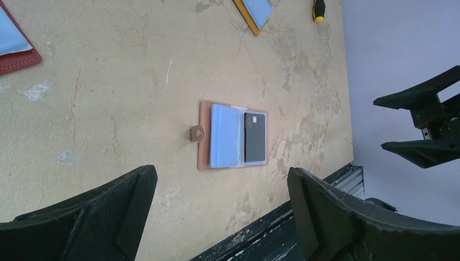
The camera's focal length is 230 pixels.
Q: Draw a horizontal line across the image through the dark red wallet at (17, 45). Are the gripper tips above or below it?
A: In the image, the gripper tips are below the dark red wallet at (17, 45).
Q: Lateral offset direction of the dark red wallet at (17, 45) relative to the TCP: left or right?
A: Hmm, left.
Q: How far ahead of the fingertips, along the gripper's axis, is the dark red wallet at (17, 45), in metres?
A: Roughly 0.115 metres ahead of the tips.
